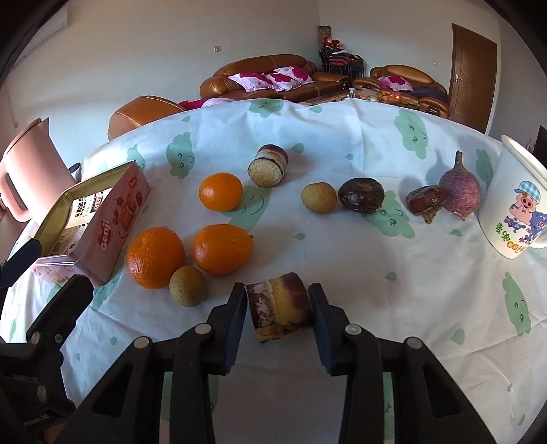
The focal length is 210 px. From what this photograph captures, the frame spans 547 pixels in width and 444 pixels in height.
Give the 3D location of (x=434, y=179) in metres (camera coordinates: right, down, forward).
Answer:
(0.181, -0.064, 0.183)

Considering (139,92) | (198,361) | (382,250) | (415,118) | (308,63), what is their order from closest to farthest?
(198,361), (382,250), (415,118), (139,92), (308,63)

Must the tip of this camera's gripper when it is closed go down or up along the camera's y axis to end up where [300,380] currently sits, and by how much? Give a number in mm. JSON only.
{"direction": "down", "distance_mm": 42}

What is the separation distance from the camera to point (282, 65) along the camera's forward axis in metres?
2.26

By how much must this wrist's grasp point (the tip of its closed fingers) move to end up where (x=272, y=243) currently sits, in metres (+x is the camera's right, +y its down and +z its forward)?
(-0.004, -0.030, 0.028)

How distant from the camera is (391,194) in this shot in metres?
0.18

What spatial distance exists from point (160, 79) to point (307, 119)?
2456 millimetres

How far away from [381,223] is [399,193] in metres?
0.06

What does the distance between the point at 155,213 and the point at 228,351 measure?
182 millimetres

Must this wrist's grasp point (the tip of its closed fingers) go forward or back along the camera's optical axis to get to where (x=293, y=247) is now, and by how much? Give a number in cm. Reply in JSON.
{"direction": "forward", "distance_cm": 2.4}

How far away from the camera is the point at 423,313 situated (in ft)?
0.34

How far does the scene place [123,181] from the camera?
187mm

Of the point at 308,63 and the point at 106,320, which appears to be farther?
the point at 308,63

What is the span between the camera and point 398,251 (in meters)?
0.14

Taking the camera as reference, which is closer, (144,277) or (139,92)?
(144,277)

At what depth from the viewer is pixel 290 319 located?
9.4 cm

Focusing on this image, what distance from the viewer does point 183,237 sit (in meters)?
0.17

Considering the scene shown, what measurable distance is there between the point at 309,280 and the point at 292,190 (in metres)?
0.10

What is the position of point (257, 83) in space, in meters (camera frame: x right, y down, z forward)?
(-0.196, -1.608, 1.801)

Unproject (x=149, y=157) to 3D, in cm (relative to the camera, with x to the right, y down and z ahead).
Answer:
(-17.7, -11.0, 24.2)

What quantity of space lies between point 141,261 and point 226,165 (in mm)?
153

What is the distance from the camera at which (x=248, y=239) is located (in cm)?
13.9

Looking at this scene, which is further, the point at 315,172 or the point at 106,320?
the point at 315,172

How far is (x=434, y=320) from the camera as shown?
3.87 inches

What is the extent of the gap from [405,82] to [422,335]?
357.4 centimetres

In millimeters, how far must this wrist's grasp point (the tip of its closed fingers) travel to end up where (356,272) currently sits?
55

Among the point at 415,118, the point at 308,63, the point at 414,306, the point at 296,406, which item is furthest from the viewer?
the point at 308,63
